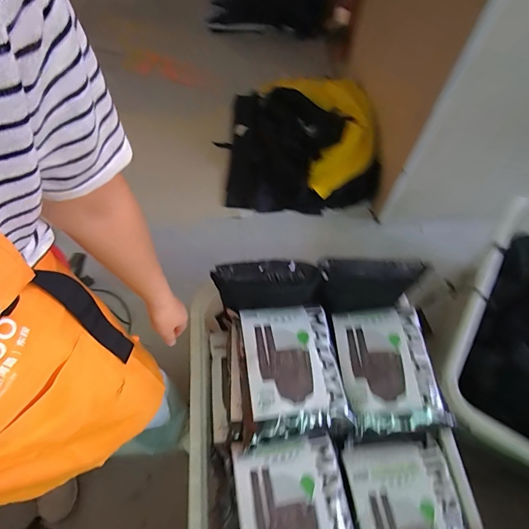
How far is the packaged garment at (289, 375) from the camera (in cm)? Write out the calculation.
Opposite edges: (291, 307), (302, 434)
Actual size ≈ 28.5 cm
Apparent size = √((302 − 291)² + (434 − 307)²) = 127 px
Focal length ≈ 340 px
Distance = focal length × actual size ÷ apparent size = 340 × 28.5 ÷ 127 = 76.3 cm
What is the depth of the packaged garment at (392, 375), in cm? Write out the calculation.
Opposite edges: (375, 310), (405, 432)
Actual size ≈ 29.8 cm
Apparent size = √((405 − 375)² + (432 − 310)²) = 126 px
Distance = focal length × actual size ÷ apparent size = 340 × 29.8 ÷ 126 = 80.4 cm
